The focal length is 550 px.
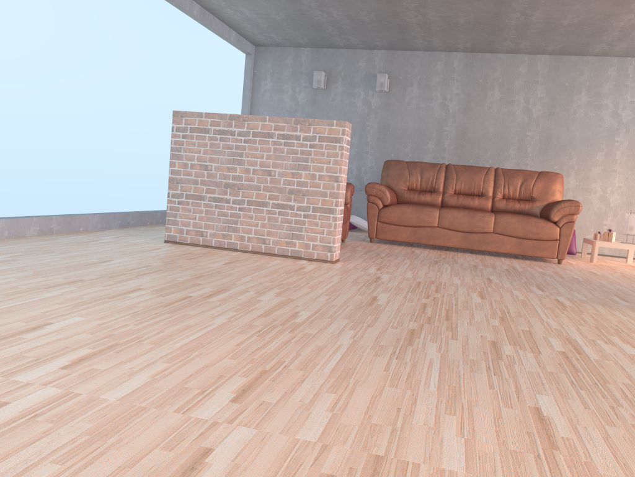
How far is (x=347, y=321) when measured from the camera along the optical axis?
2.40 metres

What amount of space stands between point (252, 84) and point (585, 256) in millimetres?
5018

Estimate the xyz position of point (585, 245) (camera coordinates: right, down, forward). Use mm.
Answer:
(3150, 84, 6473)

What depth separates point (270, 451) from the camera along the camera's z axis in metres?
1.19

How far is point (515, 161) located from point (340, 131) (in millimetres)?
3978

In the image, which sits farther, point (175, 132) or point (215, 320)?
point (175, 132)

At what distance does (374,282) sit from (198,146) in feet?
6.06

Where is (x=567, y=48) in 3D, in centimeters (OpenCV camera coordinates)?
(300, -229, 662)

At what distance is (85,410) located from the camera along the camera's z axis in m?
1.30

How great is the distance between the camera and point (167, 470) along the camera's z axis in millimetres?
1076

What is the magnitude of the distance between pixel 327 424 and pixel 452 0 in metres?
5.05

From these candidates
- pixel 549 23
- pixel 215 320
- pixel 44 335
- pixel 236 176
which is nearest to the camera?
pixel 44 335

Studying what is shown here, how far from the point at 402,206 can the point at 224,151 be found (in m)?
2.31

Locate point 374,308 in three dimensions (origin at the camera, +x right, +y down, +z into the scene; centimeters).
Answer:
(28, 34, 271)

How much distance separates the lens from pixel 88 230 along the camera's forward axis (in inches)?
188

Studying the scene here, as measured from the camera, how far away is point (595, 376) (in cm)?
193

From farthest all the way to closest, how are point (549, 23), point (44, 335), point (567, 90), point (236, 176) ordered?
1. point (567, 90)
2. point (549, 23)
3. point (236, 176)
4. point (44, 335)

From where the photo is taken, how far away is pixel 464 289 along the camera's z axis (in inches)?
139

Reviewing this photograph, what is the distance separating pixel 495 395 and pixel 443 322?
0.90 m

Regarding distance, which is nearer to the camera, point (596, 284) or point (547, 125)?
point (596, 284)

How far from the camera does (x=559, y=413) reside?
1557mm

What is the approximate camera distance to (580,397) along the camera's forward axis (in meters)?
1.70

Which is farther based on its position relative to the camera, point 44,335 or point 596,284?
point 596,284
